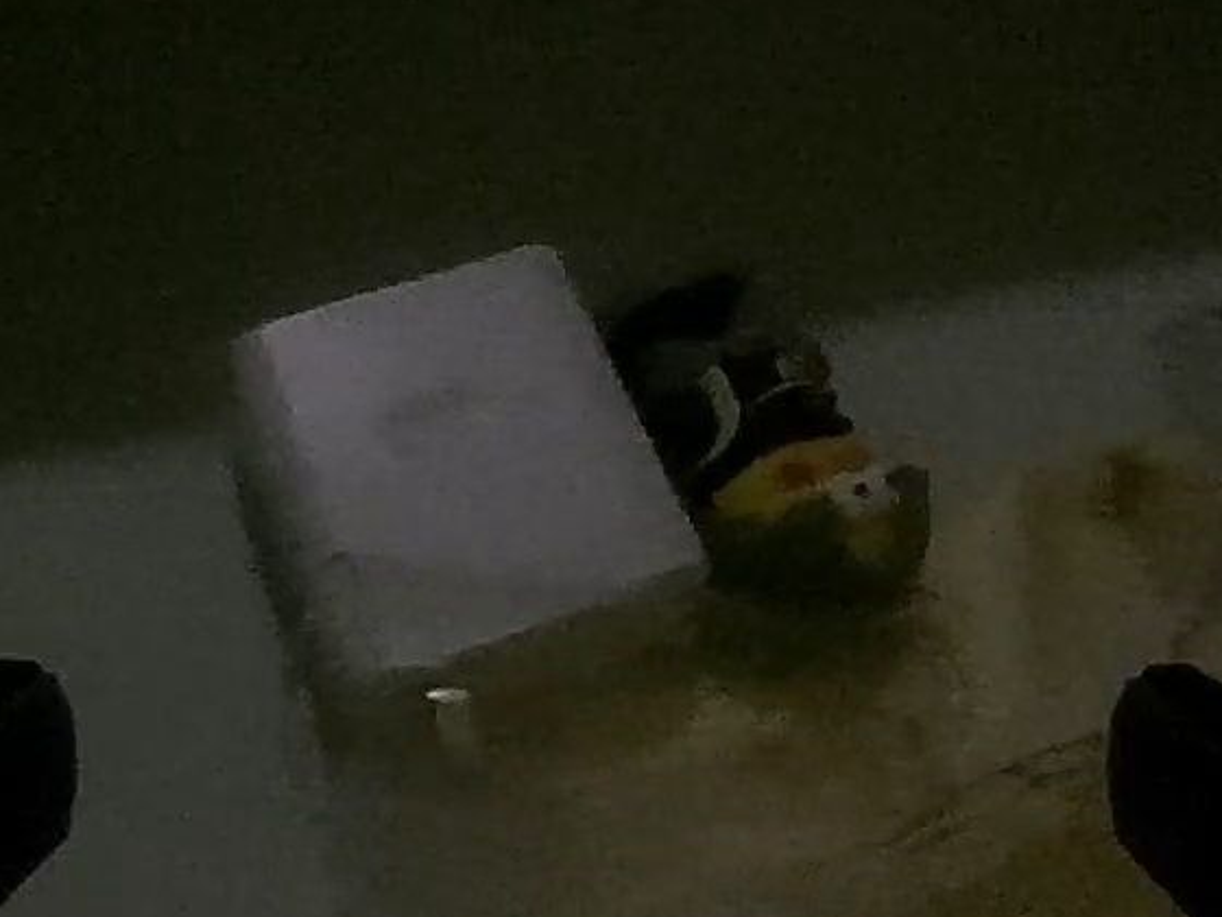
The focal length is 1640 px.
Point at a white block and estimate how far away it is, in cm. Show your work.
Location: (459, 474)
Opposite edges: (406, 284), (515, 655)
Span in pixels = sqrt((515 - 406)**2 + (655 - 284)**2) = 387 px
Physical span ~ 4.2 cm
Depth = focal length * physical span / span in pixels = 1640 * 4.2 / 387 = 17.8 cm
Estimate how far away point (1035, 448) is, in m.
0.266
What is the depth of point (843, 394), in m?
0.264
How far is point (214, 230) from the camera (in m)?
0.255
